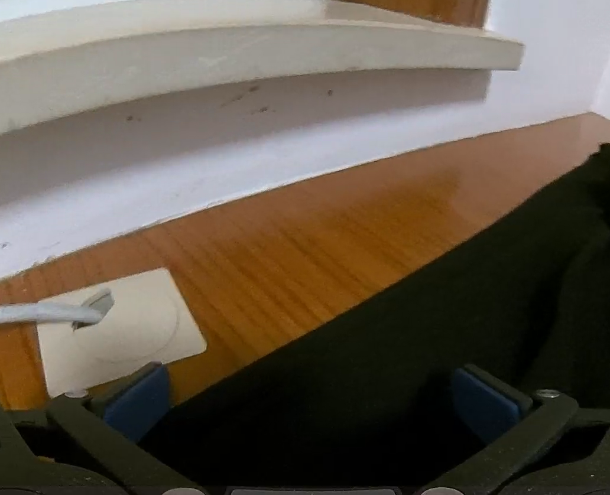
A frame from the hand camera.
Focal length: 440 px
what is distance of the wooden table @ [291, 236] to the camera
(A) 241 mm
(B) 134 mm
A

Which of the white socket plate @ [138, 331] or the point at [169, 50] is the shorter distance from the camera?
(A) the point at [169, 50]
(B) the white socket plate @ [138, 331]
A

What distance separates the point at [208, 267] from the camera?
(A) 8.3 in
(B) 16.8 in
A

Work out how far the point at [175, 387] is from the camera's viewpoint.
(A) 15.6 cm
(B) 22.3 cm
A

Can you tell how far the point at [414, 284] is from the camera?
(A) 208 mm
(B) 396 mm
A

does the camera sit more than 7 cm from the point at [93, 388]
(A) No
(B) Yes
B

